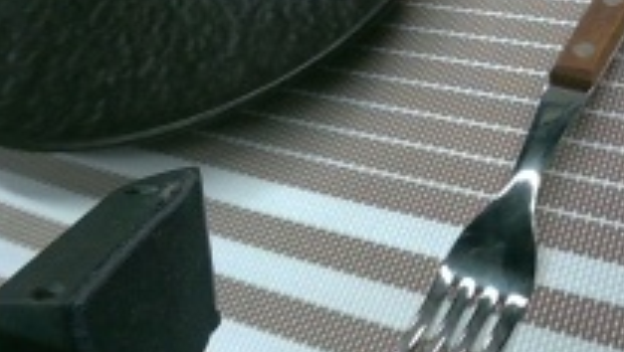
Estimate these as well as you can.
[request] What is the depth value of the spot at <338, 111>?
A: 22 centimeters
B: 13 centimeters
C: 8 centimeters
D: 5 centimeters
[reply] A
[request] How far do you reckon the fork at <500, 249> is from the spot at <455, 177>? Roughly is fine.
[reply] 3 centimeters.
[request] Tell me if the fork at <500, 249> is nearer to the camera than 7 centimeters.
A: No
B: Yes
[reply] A
